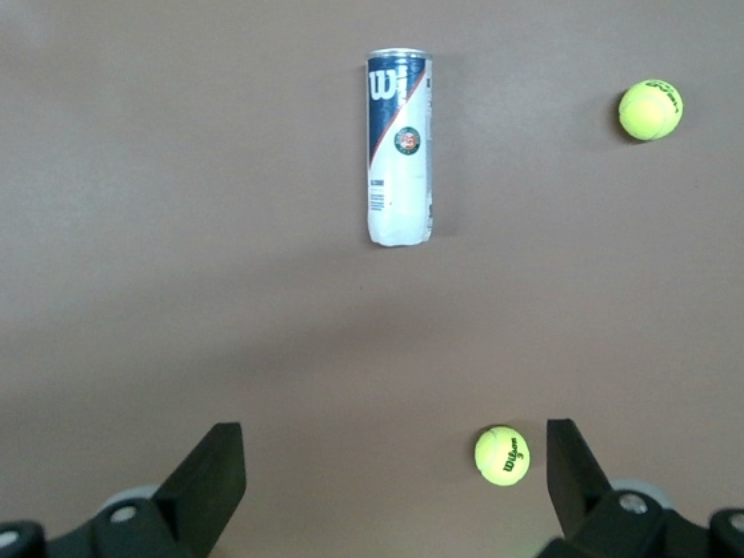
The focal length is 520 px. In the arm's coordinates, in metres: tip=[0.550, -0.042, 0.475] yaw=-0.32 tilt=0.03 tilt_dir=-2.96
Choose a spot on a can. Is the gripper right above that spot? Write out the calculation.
Can: pixel (398, 71)
Where the gripper would land: (427, 242)
Offset right in the picture: about -0.027 m
Offset up in the picture: about 0.186 m
Picture right, in the arm's axes = (cos(yaw), sin(yaw)) = (cos(-0.32), sin(-0.32)) = (0.949, -0.315)
Picture up, in the arm's axes = (-sin(yaw), cos(yaw)) = (0.315, 0.949)
Move = offset right * picture right + offset up * picture up = -0.027 * (0.949, -0.315) + 0.186 * (0.315, 0.949) = (0.033, 0.185) m
Target = tip + move = (0.550, -0.042) + (0.033, 0.185) = (0.583, 0.143) m
Length of the move = sqrt(0.033^2 + 0.185^2) = 0.188 m
Lined up (within 0.02 m)? 0.188 >= 0.02, so no
